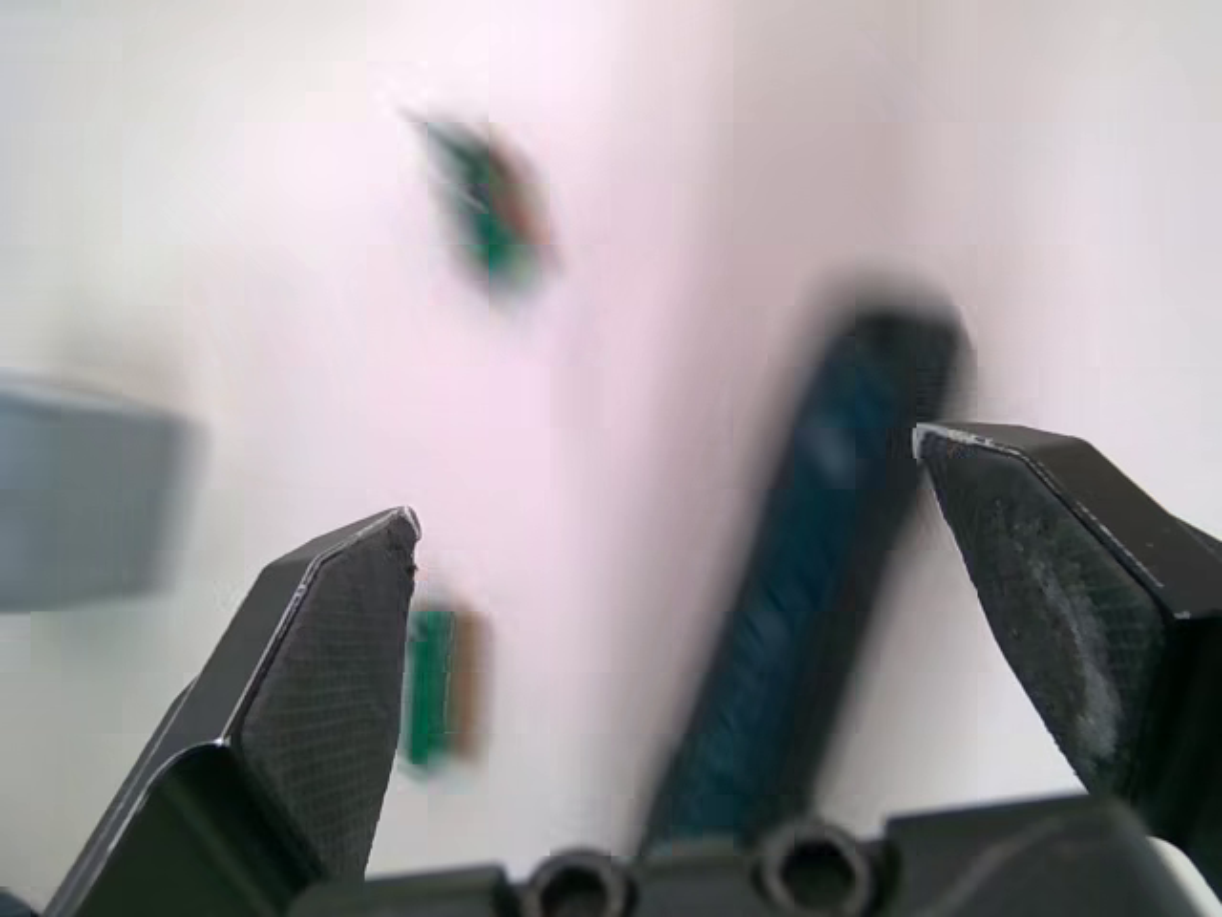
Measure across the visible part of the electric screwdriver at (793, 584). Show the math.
True span ≈ 2.8 cm
Opposite edges: (746, 567), (870, 613)
Span in the image = √((870 − 746)² + (613 − 567)²) = 132 px
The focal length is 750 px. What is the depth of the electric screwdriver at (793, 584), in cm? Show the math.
Distance = focal length × true span / span in the image = 750 × 2.8 / 132 = 15.9 cm
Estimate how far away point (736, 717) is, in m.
0.165
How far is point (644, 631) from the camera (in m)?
0.187
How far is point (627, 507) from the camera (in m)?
0.191
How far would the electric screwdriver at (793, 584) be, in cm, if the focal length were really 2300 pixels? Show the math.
Distance = focal length × true span / span in the image = 2300 × 2.8 / 132 = 48.8 cm
